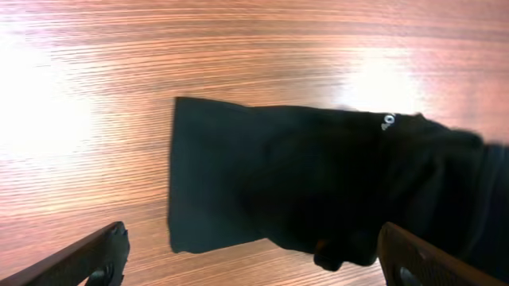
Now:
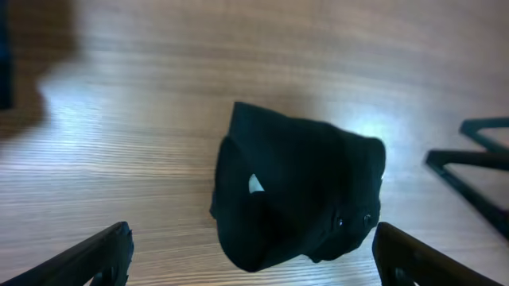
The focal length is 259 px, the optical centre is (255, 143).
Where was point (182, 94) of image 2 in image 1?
[101, 99]
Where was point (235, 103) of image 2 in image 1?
[177, 99]
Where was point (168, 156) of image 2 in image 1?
[99, 182]
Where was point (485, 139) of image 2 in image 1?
out of view
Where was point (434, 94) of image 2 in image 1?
[447, 46]
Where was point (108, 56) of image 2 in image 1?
out of view
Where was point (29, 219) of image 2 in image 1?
out of view
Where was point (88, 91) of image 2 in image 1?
out of view
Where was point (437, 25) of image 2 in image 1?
out of view
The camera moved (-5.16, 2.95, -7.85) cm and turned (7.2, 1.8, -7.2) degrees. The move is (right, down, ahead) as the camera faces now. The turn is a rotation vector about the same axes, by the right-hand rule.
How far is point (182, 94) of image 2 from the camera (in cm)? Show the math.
Match in image 1: (101, 99)
Lens distortion: small
Corrected for the turn = (101, 99) rotated by (-7.2, -1.8, 7.2) degrees = (97, 112)
Shift in x = 97 − 182 = -85 px
Pixels from centre = 97 − 255 = -158 px
Depth = (focal length × move right − pixels from centre × move ahead) / shift = (259 × (-5.16) − (-158) × (-7.85)) / (-85) = (-1336.44 − 1240.3) / (-85) = -2576.74 / (-85) = 30.3 cm
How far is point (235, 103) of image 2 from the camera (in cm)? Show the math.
Match in image 1: (177, 99)
Lens distortion: small
Corrected for the turn = (177, 99) rotated by (-7.2, -1.8, 7.2) degrees = (173, 122)
Shift in x = 173 − 235 = -62 px
Pixels from centre = 173 − 255 = -82 px
Depth = (focal length × move right − pixels from centre × move ahead) / shift = (259 × (-5.16) − (-82) × (-7.85)) / (-62) = (-1336.44 − 643.7) / (-62) = -1980.14 / (-62) = 31.9 cm
